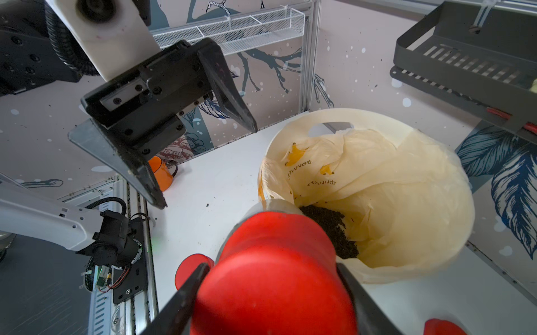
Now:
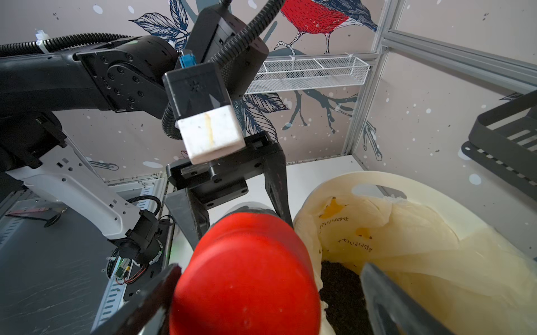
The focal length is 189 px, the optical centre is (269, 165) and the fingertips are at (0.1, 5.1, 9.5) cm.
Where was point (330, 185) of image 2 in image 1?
[287, 132]
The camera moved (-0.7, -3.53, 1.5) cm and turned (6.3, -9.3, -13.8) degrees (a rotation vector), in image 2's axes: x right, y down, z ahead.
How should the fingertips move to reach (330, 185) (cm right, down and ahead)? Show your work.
In image 1: (287, 132)
Lens distortion: small, but non-square pixels can throw off triangulation
Depth ≈ 31.3 cm
Right of the camera ≈ 10.1 cm
Down from the camera ≈ 3.1 cm
Offset = (right, down, depth) − fingertips = (10.1, 3.1, 31.3) − (0.1, 5.1, 9.5) = (10.0, -2.0, 21.8) cm
Between the fingers? no
